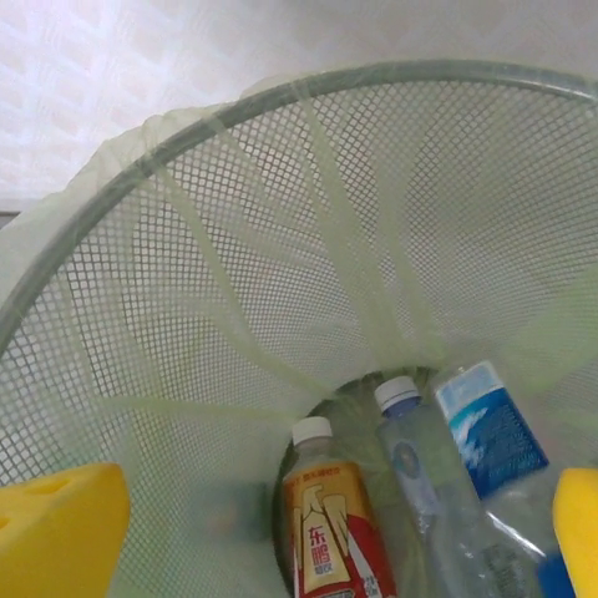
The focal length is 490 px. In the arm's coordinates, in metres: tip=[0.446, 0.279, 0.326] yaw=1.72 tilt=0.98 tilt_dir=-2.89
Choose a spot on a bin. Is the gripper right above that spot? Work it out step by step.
Bin: pixel (309, 236)
Where the gripper would land: (412, 570)
Offset right in the image ≈ -0.031 m
Offset up in the image ≈ 0.137 m
Image right, in the arm's axes = (cos(yaw), sin(yaw)) = (cos(1.72), sin(1.72)) = (-0.149, 0.989)
Image up, in the arm's axes = (-sin(yaw), cos(yaw)) = (-0.989, -0.149)
Move = offset right × image right + offset up × image up = -0.031 × (-0.149, 0.989) + 0.137 × (-0.989, -0.149) = (-0.131, -0.051) m
Target = tip + move = (0.446, 0.279) + (-0.131, -0.051) = (0.315, 0.228) m
Distance to move = √((-0.131)² + (-0.051)²) = 0.141 m
Lined up (within 0.02 m)? 0.141 ≥ 0.02, so no
